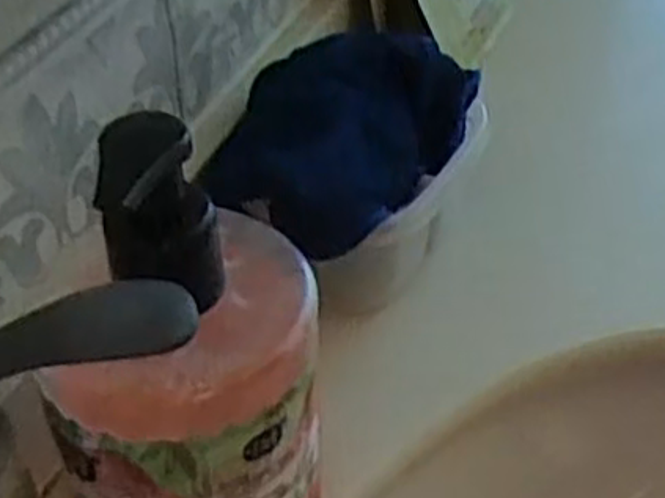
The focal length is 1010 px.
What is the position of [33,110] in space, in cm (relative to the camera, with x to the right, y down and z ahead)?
(-9.6, -4.5, 33.4)

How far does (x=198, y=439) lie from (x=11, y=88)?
0.131 m

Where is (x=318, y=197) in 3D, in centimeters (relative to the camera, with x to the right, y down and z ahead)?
(-0.5, -2.0, 38.7)

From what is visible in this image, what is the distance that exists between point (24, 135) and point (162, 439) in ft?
0.403

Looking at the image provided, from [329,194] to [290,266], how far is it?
3.71 inches

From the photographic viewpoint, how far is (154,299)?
0.224 metres

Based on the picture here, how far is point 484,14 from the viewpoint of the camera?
1.925ft

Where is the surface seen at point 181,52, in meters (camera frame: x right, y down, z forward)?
(-0.061, -0.080, 0.415)

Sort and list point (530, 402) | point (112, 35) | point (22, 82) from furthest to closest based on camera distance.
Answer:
1. point (530, 402)
2. point (112, 35)
3. point (22, 82)

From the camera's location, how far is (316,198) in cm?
38.7

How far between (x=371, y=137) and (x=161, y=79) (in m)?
0.087

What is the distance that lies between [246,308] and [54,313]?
70 mm

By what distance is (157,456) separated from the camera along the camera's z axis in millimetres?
272

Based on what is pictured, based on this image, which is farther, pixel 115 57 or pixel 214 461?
pixel 115 57

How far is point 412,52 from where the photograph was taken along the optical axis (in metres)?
0.461

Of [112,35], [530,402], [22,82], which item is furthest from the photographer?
[530,402]

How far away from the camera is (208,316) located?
0.277 meters

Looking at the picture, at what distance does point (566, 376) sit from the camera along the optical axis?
41.9 cm

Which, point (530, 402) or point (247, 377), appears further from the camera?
point (530, 402)

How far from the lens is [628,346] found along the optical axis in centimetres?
41.8

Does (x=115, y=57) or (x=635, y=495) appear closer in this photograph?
(x=115, y=57)

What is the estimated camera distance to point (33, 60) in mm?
329

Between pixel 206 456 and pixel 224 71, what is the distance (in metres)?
0.224
